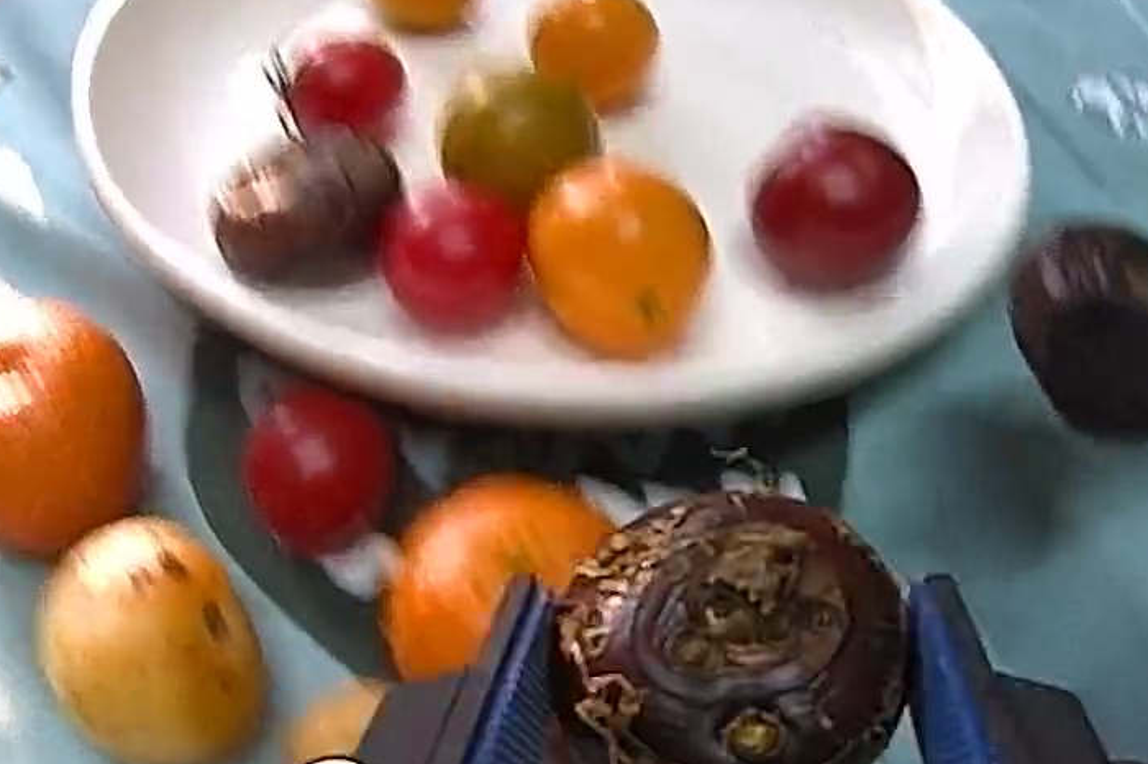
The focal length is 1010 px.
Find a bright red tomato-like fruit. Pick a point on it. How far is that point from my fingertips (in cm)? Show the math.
Where the fingertips would meet: at (725, 602), depth ≈ 13.1 cm
Bright red tomato-like fruit: at (830, 191), depth ≈ 21.8 cm
Ahead = object depth − fingertip depth = 21.8 − 13.1 = 8.7 cm
Right of the fingertips ≈ 2.3 cm
Down from the fingertips ≈ -6.7 cm
Total distance = √(ahead² + right² + down²) = √(8.7² + 2.3² + (-6.7)²) = 11.2 cm
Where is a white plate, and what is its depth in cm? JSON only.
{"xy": [776, 13], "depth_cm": 33.4}
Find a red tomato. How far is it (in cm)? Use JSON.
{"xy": [320, 458], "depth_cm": 16.8}
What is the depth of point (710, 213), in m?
0.259
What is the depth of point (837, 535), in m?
0.117
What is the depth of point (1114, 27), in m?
0.392
